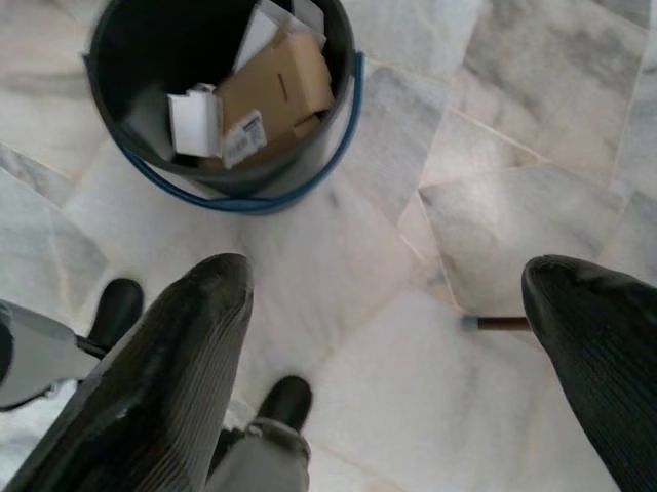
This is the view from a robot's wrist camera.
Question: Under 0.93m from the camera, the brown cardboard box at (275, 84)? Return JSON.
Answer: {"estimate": true}

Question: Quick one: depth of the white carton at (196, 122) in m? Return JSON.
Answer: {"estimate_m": 0.618}

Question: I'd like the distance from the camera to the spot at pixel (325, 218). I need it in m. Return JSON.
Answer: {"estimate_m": 0.700}

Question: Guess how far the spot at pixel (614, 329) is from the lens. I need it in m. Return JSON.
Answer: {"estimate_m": 0.068}

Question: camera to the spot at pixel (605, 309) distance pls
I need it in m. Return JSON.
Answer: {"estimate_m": 0.070}

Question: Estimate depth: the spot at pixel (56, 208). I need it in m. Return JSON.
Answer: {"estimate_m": 0.699}

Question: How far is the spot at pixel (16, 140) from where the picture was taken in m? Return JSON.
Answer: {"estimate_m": 0.722}

